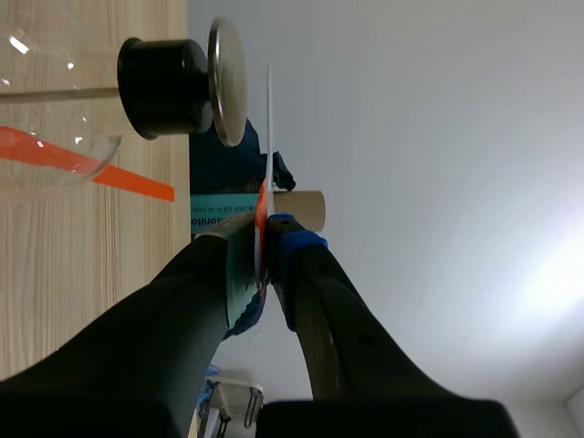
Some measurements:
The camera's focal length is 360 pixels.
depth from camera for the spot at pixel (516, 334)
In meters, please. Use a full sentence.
From where the picture was taken, the spot at pixel (516, 334) is about 1.659 m away.

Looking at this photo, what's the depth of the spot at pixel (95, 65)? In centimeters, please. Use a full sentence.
The camera is separated from the spot at pixel (95, 65) by 13.2 cm.

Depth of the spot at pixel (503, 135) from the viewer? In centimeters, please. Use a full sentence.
The estimated depth of the spot at pixel (503, 135) from the camera is 101.5 cm.

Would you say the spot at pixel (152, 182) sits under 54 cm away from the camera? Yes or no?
yes

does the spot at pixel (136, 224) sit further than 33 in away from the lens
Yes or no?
no

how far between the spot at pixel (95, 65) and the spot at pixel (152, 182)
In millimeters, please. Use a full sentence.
A string stretched from the spot at pixel (95, 65) to the spot at pixel (152, 182) would measure 289 mm.

